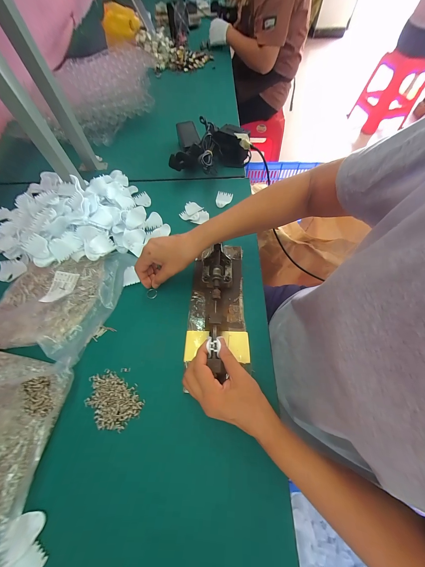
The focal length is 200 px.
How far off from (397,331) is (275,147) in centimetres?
151.2

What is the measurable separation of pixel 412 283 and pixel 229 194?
0.418 m

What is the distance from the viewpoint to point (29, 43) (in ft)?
1.230

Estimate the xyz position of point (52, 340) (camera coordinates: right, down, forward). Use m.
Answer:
(-0.281, 0.100, 0.357)

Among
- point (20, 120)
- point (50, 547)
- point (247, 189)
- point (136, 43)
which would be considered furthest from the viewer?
point (136, 43)

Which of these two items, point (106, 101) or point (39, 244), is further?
point (106, 101)

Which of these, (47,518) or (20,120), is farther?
(20,120)

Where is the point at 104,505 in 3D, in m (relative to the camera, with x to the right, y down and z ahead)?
(-0.160, 0.327, 0.300)

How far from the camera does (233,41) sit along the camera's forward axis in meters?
0.951

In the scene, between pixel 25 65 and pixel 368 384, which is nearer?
pixel 368 384

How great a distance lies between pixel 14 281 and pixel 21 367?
18.8 cm

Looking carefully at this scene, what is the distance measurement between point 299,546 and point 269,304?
2.551 feet

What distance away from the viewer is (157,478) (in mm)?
353

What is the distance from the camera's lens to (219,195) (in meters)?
0.516

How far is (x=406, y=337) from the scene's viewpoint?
17.3cm

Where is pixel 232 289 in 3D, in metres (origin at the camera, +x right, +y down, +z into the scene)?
(0.038, 0.012, 0.396)

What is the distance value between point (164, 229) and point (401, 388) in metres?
0.449

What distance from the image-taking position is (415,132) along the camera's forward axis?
0.705 feet

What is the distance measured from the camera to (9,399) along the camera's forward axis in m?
0.322

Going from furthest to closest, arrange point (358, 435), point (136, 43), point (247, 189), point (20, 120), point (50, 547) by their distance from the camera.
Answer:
point (136, 43), point (247, 189), point (20, 120), point (50, 547), point (358, 435)

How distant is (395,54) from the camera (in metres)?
1.559

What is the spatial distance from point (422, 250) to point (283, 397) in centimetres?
32.6

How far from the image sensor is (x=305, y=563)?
0.628 metres
